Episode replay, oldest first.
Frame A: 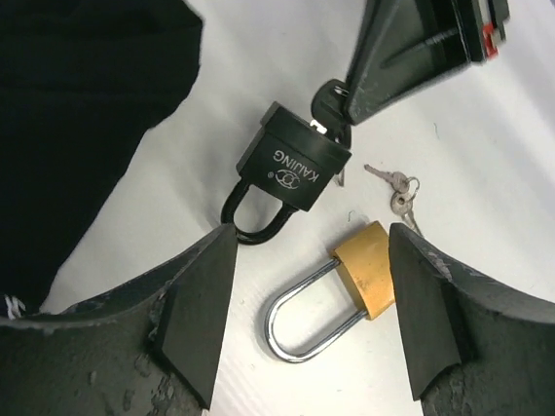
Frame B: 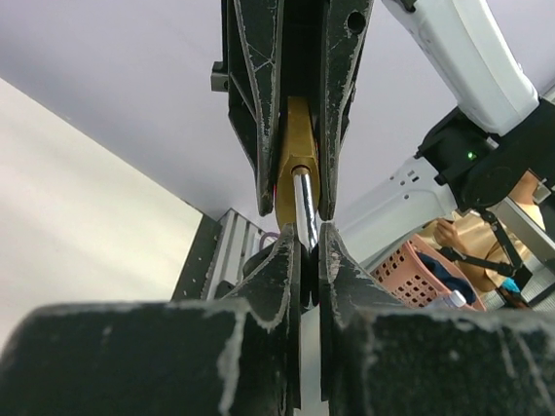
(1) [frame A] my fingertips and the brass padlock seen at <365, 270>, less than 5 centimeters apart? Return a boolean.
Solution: False
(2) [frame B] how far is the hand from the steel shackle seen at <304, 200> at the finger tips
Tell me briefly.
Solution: roughly 2.1 centimeters
